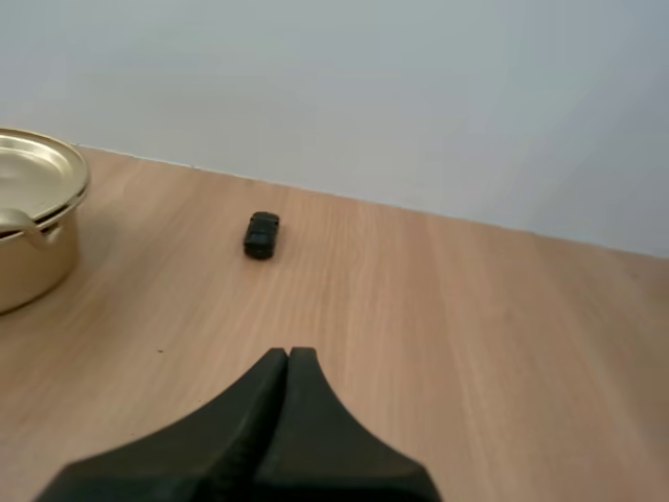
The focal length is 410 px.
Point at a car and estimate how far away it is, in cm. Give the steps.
Pixel: (261, 233)
Endpoints: (246, 233), (276, 238)
Span in the image = √((276 − 246)² + (238 − 233)²) = 30 px
Physical span ≈ 2.7 cm
Distance = focal length × physical span / span in the image = 410 × 2.7 / 30 = 36.9 cm
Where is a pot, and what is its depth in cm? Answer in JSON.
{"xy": [37, 215], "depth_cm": 24.2}
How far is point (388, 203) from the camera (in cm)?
49.1
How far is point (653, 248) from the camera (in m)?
0.496
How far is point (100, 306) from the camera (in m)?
0.289
